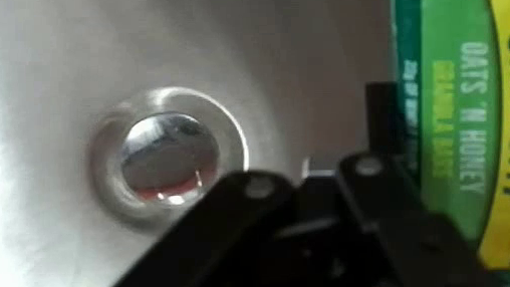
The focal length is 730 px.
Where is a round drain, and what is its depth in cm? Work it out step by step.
Pixel: (167, 146)
Edges: (98, 191), (223, 108)
Span in the image = √((223 - 98)² + (191 - 108)²) = 150 px
Real span ≈ 6.5 cm
Distance from the camera = focal length · real span / span in the image = 730 · 6.5 / 150 = 31.6 cm
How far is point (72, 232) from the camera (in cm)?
31.9
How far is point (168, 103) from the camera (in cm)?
31.5
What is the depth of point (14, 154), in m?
0.307
